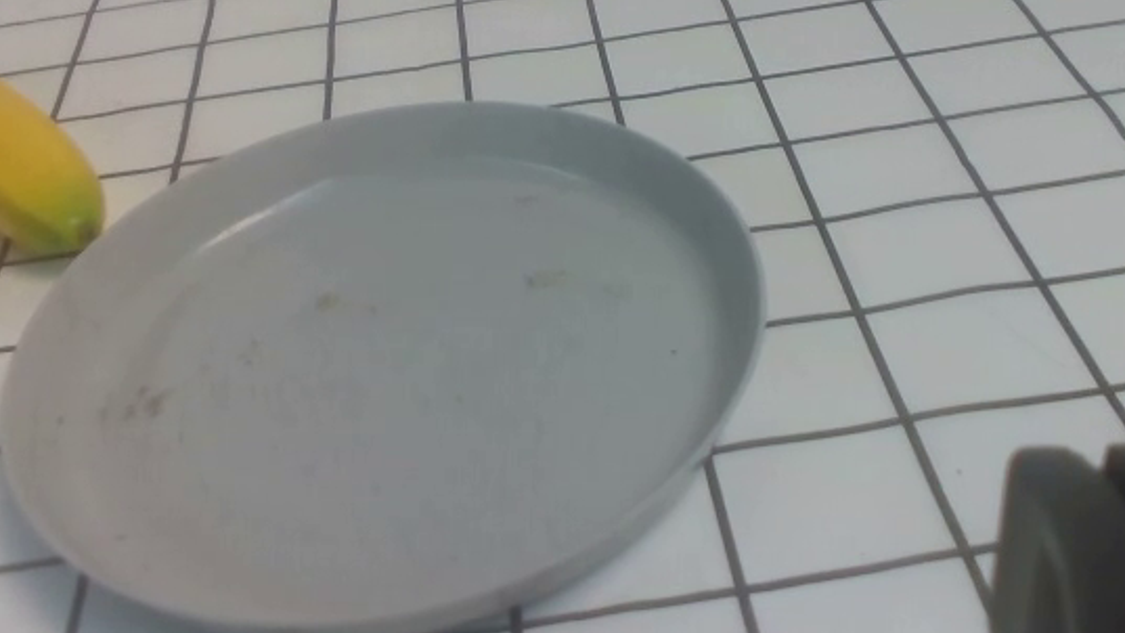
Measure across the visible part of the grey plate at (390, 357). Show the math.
True size ≈ 19.0 cm
Edges: (2, 460), (761, 291)
Size in pixels = √((761 − 2)² + (460 − 291)²) = 778 px
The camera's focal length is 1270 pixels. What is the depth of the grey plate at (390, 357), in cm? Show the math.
Distance = focal length × true size ÷ size in pixels = 1270 × 19.0 ÷ 778 = 31.0 cm
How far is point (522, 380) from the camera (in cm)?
33.0
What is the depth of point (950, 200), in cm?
37.7
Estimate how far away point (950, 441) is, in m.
0.31
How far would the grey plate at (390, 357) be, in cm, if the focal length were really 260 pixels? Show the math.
Distance = focal length × true size ÷ size in pixels = 260 × 19.0 ÷ 778 = 6.3 cm
